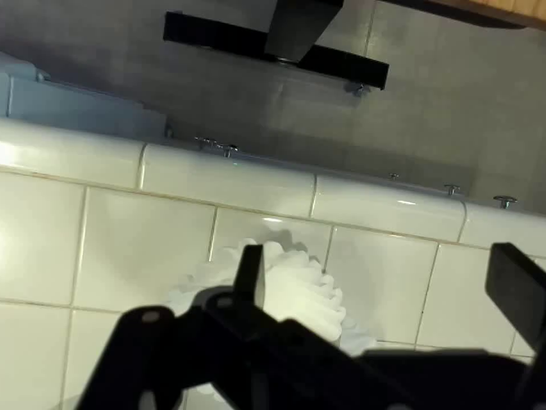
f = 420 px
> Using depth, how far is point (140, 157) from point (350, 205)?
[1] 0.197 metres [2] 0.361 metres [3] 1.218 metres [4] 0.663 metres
1
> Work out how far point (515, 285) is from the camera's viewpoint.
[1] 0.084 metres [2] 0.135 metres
2
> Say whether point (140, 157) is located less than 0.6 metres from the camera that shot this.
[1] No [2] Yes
2
